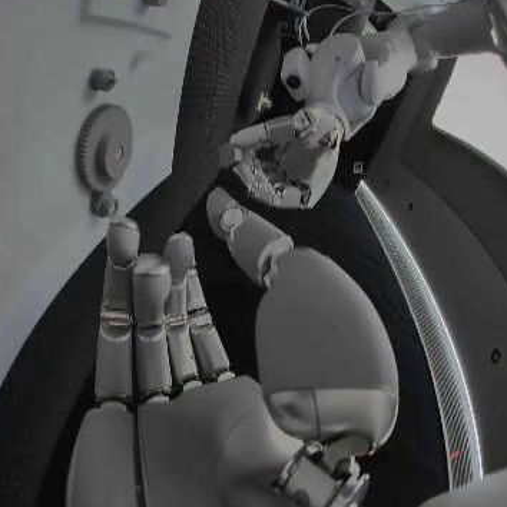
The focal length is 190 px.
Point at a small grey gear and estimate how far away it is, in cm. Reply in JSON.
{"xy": [105, 138], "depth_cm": 11.5}
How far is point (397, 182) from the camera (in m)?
1.589
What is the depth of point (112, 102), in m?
0.118
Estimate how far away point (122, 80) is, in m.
0.116
